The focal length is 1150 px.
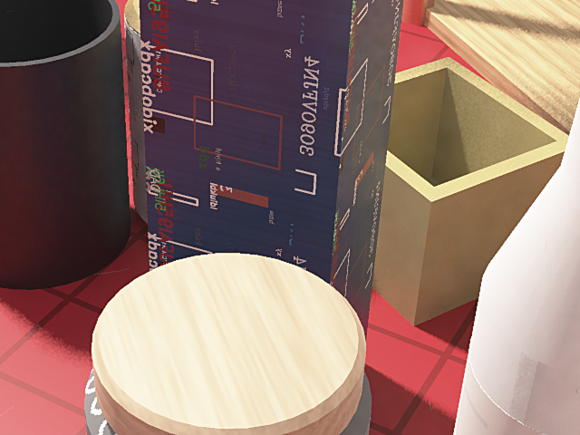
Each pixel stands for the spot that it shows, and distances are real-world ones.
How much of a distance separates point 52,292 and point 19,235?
0.033 m

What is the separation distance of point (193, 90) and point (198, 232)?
0.056 m

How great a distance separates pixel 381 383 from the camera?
1.559 ft

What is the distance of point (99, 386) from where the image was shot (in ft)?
0.863

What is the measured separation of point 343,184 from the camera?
367mm

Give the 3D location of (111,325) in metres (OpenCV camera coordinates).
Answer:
(-0.042, 0.026, 0.272)

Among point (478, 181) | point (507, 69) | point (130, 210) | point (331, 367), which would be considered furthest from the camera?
point (507, 69)

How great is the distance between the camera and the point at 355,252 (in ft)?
1.353

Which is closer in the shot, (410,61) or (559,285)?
(559,285)

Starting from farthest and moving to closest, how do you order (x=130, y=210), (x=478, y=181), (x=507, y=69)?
(x=507, y=69)
(x=130, y=210)
(x=478, y=181)

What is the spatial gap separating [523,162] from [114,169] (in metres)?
0.178

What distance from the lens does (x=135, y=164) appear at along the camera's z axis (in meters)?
0.538

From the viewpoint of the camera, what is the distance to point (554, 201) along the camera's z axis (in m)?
0.285

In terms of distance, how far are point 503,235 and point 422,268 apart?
46mm

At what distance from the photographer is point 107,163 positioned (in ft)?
1.641

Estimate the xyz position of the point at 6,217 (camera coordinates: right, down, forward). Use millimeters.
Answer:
(-121, 0, 489)

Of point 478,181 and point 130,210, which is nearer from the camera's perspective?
point 478,181

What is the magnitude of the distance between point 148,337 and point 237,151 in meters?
0.111

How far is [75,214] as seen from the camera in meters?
0.498

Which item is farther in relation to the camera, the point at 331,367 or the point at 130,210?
the point at 130,210

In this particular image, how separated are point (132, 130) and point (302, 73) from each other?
0.662 ft

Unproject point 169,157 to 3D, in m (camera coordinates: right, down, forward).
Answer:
(-0.040, -0.020, 0.379)

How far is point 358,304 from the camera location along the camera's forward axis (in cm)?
44.1
